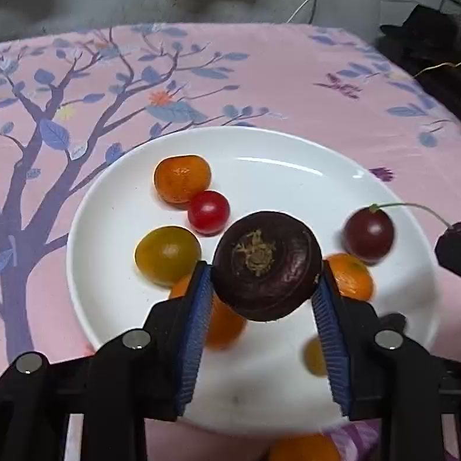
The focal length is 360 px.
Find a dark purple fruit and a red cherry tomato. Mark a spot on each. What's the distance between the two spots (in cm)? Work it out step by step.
Dark purple fruit: at (368, 230), depth ~ 25.0 cm
Red cherry tomato: at (208, 211), depth ~ 25.1 cm
Difference across the image ~ 11.5 cm
Depth difference = 25.1 - 25.0 = 0.1 cm
Total distance = sqrt(difference across the image**2 + depth difference**2) = sqrt(11.5**2 + 0.1**2) = 11.5 cm
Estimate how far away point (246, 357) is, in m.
0.20
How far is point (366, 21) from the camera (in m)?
1.19
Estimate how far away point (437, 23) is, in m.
1.04
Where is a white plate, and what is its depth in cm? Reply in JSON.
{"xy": [258, 386], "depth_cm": 18.3}
